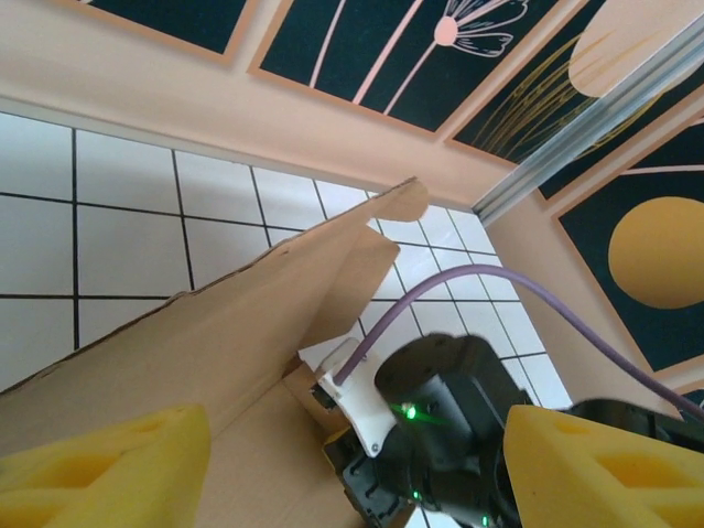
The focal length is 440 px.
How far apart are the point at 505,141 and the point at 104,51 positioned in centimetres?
61.9

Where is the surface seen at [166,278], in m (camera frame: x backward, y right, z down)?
(-0.418, -0.178, 0.014)

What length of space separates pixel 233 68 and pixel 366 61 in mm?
162

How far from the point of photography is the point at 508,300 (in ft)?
2.518

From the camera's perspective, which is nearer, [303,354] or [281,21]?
[303,354]

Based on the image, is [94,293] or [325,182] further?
[325,182]

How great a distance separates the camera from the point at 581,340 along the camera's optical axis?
770 millimetres

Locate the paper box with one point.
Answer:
(199, 343)

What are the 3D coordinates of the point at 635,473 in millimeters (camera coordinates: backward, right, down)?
(-72, 47, 35)

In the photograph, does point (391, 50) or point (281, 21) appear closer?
point (281, 21)

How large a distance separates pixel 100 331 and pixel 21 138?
210mm

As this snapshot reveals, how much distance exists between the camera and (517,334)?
72.6 centimetres

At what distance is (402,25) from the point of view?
51.1cm

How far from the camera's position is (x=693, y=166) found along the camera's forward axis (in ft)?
2.206

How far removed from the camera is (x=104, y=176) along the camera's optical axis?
43.8 centimetres

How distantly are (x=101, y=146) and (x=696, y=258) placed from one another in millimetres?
825

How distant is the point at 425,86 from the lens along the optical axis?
603 mm

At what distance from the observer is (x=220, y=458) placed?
35.4 centimetres
